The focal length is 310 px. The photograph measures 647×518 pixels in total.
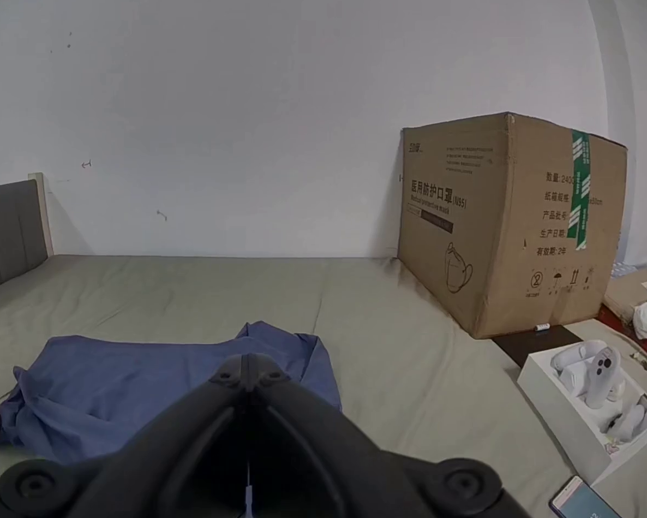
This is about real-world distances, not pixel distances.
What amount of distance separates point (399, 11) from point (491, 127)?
74.7cm

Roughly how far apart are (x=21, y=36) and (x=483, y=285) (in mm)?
1998

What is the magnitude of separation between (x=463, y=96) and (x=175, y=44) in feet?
3.726

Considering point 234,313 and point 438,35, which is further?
point 438,35

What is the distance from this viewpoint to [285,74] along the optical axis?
0.971 metres

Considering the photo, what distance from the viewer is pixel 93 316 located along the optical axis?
2.017ft

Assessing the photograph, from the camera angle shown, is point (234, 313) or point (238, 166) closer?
point (234, 313)

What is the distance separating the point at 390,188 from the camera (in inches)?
46.01

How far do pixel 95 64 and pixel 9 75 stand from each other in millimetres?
534

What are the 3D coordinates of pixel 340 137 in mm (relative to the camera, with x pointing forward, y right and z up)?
(1077, 76, 436)

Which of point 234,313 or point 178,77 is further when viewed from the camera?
point 178,77

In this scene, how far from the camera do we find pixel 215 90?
94.7cm

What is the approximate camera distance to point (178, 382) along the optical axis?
474 mm

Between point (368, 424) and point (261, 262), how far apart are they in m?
0.767

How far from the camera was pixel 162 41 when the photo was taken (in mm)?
843

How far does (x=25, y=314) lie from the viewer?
1.803 ft

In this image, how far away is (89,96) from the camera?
0.848 m

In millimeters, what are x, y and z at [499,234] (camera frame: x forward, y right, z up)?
(612, 384, 43)

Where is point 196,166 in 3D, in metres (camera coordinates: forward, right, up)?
(1.024, -0.458, 0.341)

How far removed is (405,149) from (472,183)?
47.5 centimetres

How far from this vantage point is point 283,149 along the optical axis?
1.058 metres
